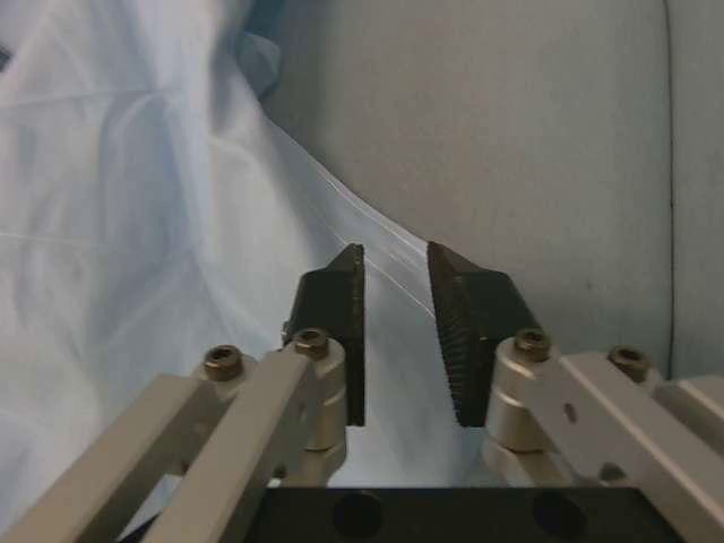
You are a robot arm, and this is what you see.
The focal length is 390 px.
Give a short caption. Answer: An open robot gripper hovers over light blue fabric lying on a grey padded surface.
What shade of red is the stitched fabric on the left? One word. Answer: Blue
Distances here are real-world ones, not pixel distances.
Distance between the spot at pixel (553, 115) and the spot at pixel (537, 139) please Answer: 14 millimetres
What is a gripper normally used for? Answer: It is used to grasp, hold and move objects.
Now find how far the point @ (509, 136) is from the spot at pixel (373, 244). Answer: 84 millimetres
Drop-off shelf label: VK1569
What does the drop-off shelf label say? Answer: The drop-off shelf label says VK1569.
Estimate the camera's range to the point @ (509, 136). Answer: 186 millimetres
